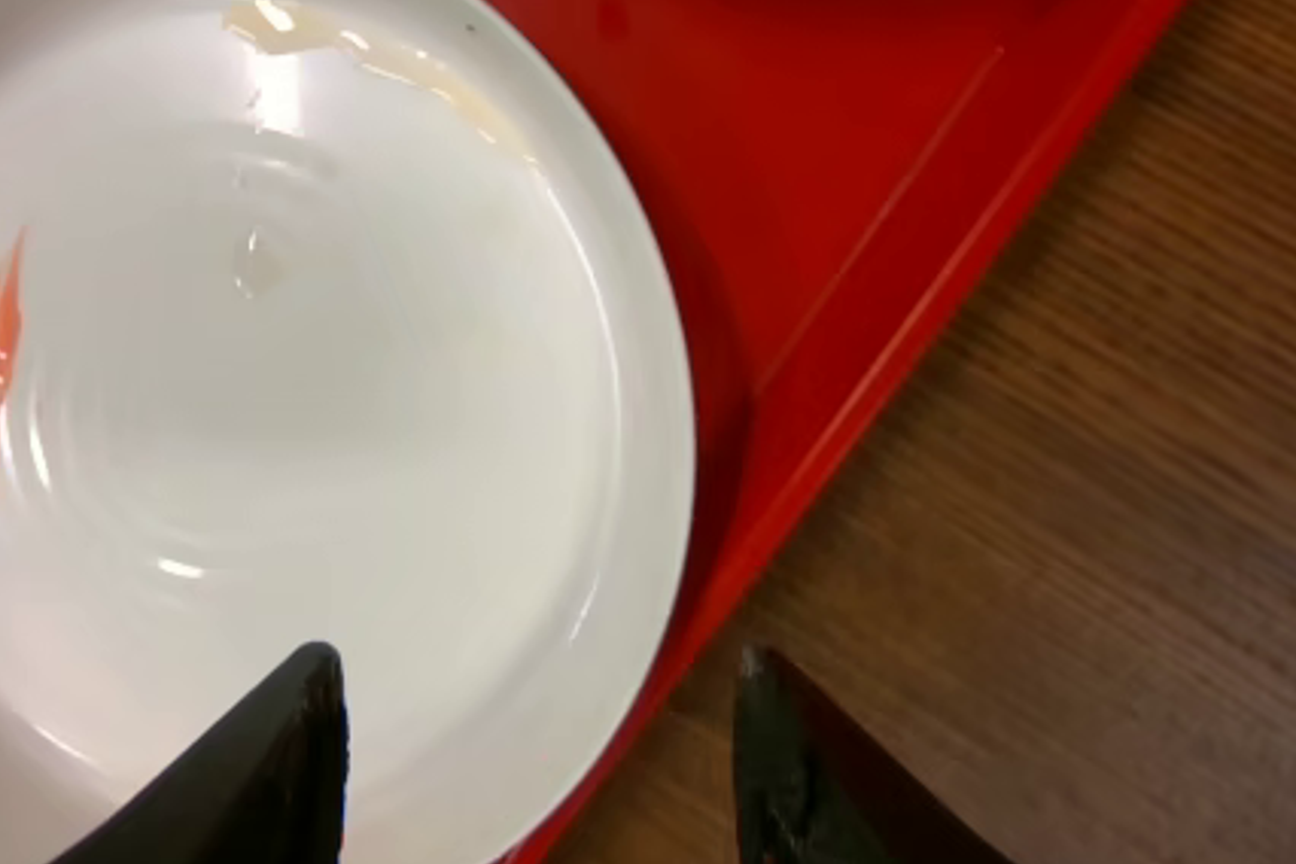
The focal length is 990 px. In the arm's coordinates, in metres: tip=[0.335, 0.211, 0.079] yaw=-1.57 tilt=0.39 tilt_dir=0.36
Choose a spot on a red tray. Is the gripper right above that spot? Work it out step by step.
Red tray: at (847, 86)
Going straight down, the gripper lands at: (602, 503)
Offset right in the picture ≈ 0.040 m
Offset up in the picture ≈ 0.071 m
Picture right, in the arm's axes = (cos(yaw), sin(yaw)) = (cos(-1.57), sin(-1.57)) = (0.001, -1.000)
Picture up, in the arm's axes = (-sin(yaw), cos(yaw)) = (1.000, 0.001)
Move = offset right · picture right + offset up · picture up = 0.040 · (0.001, -1.000) + 0.071 · (1.000, 0.001) = (0.071, -0.040) m
New position = tip + move = (0.335, 0.211) + (0.071, -0.040) = (0.406, 0.171) m
Distance to move = √(0.071² + (-0.040)²) = 0.081 m
Lined up (within 0.02 m)? 0.081 ≥ 0.02, so no
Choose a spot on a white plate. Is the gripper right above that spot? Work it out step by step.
White plate: at (342, 442)
Going straight down, the gripper lands at: (602, 503)
Offset right in the picture ≈ -0.049 m
Offset up in the picture ≈ 0.008 m
Picture right, in the arm's axes = (cos(yaw), sin(yaw)) = (cos(-1.57), sin(-1.57)) = (0.001, -1.000)
Picture up, in the arm's axes = (-sin(yaw), cos(yaw)) = (1.000, 0.001)
Move = offset right · picture right + offset up · picture up = -0.049 · (0.001, -1.000) + 0.008 · (1.000, 0.001) = (0.008, 0.049) m
New position = tip + move = (0.335, 0.211) + (0.008, 0.049) = (0.343, 0.260) m
Distance to move = √(0.008² + 0.049²) = 0.050 m
Lined up (within 0.02 m)? 0.050 ≥ 0.02, so no
